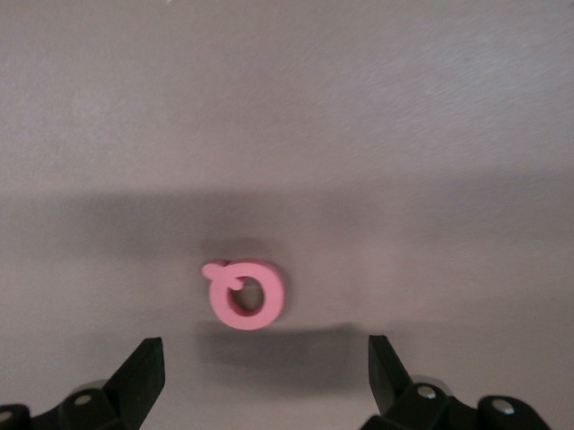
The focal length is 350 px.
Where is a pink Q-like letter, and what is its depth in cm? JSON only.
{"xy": [226, 275], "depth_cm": 15.2}
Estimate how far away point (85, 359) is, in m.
0.174
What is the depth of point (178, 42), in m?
0.145
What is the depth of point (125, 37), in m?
0.145
